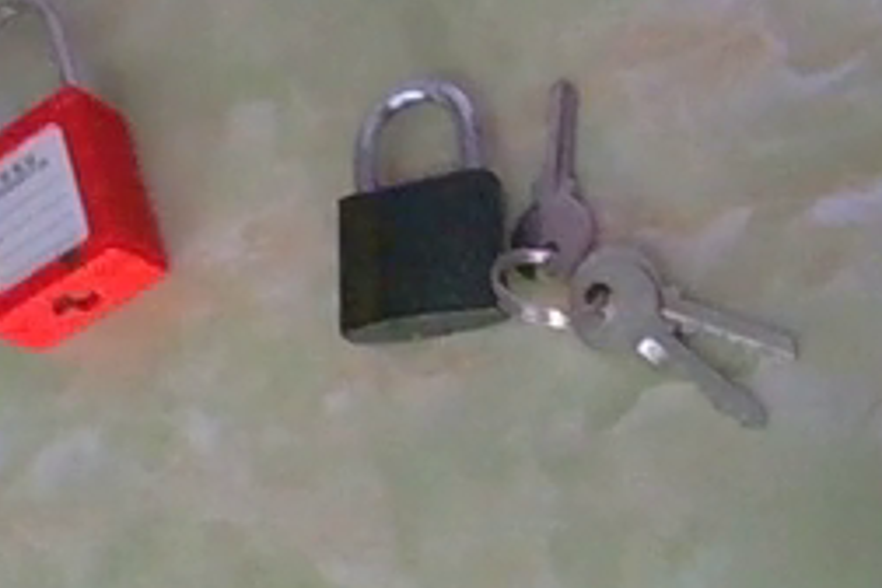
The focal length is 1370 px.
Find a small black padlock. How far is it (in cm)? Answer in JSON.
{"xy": [421, 236], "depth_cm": 25.4}
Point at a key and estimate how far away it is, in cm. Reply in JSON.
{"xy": [561, 225], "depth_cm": 25.0}
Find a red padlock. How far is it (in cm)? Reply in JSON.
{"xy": [57, 218], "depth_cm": 29.2}
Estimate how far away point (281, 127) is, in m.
0.293
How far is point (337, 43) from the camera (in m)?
0.292
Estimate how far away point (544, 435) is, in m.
0.243
